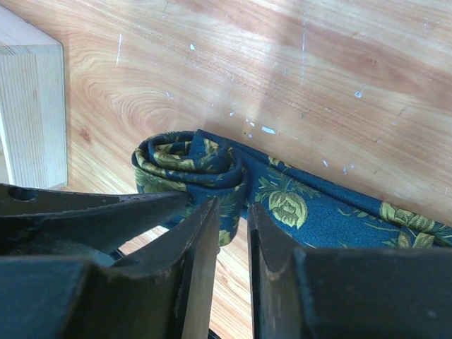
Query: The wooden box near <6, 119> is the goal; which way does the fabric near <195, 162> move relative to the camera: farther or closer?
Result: Farther
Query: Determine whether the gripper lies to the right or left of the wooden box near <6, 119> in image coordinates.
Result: Right
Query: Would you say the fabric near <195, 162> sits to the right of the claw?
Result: No
